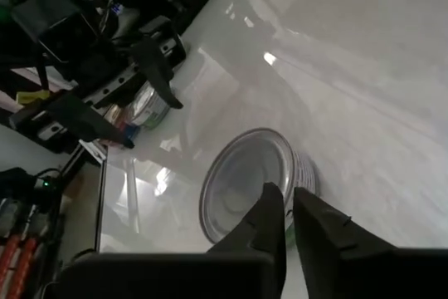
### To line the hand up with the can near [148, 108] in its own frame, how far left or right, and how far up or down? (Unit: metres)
0.190 metres to the left; 0.029 metres down

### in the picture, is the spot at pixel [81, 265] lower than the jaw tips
yes

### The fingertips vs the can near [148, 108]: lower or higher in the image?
lower

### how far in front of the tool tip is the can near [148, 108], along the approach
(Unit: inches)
about 12.5 inches

